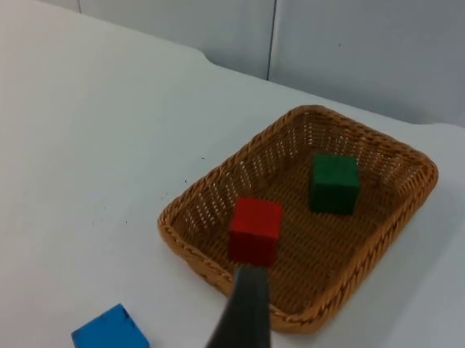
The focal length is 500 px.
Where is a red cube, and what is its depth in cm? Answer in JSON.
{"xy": [255, 224], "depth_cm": 50.9}
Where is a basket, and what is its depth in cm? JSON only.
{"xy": [328, 252], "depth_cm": 54.8}
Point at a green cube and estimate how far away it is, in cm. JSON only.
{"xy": [336, 187], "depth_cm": 55.7}
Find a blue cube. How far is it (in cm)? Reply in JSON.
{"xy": [113, 331], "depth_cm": 43.4}
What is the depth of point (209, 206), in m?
0.558
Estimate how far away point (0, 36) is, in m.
0.907
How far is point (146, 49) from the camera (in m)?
0.888
